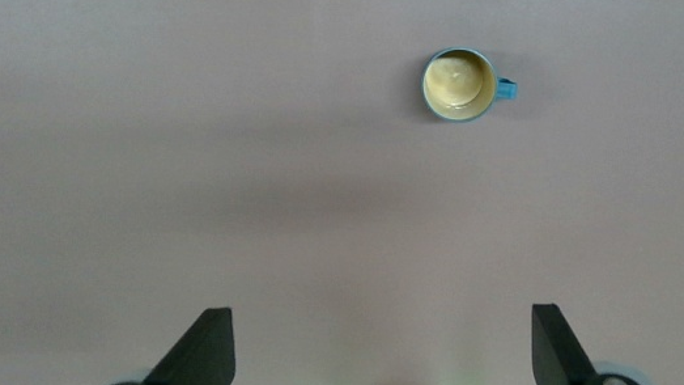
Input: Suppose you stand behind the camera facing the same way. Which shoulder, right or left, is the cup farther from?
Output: left
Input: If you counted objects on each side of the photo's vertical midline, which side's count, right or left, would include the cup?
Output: right
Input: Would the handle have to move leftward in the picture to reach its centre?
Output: yes
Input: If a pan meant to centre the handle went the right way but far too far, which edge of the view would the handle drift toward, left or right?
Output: left
